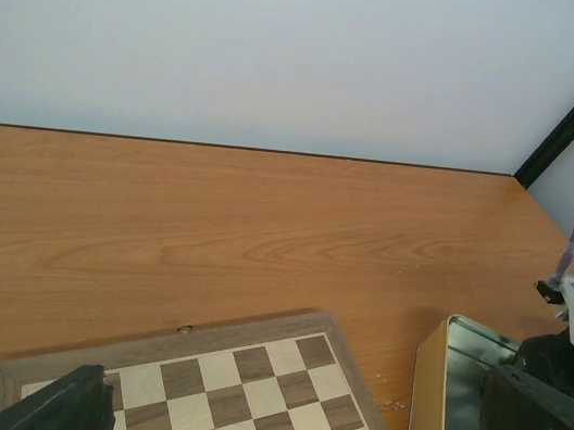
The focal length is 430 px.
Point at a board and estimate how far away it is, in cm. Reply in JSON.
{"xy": [249, 414], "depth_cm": 33.5}
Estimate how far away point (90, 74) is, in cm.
49.9
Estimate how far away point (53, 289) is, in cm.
37.9
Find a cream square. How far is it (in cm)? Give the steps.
Pixel: (189, 412)
Endpoints: (170, 420), (208, 411)
Size in pixels = sqrt((208 - 170)^2 + (420 - 411)^2) = 39 px
Physical size: about 2.9 cm
Distance = focal length * physical size / size in pixels = 430 * 2.9 / 39 = 32.0 cm
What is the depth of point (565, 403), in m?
0.071
